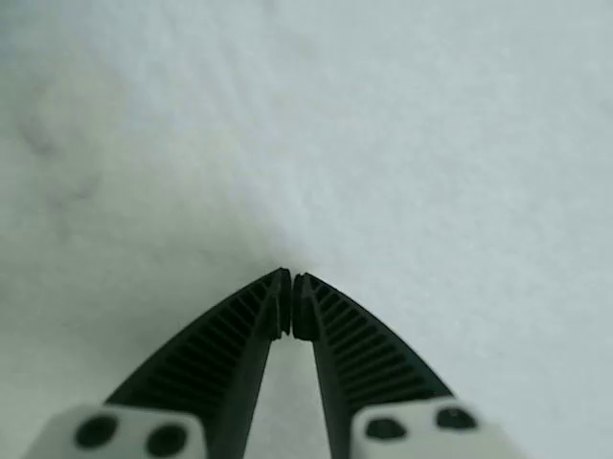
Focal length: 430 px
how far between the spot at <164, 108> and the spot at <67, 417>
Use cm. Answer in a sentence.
As the crow flies, the spot at <164, 108> to the spot at <67, 417> is 7.6 centimetres.
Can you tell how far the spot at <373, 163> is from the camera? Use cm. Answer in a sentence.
By my estimate, the spot at <373, 163> is 11.8 centimetres from the camera.
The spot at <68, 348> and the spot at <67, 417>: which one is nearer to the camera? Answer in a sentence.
Checking the spot at <68, 348> against the spot at <67, 417>, the one with less depth is the spot at <67, 417>.
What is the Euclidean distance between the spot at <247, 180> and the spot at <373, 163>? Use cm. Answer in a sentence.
The 3D distance between the spot at <247, 180> and the spot at <373, 163> comes to 3.4 centimetres.
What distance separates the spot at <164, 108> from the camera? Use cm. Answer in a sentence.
The spot at <164, 108> appears at a camera distance of 11.5 centimetres.
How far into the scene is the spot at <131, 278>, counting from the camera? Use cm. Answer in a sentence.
The estimated depth of the spot at <131, 278> from the camera is 12.6 centimetres.
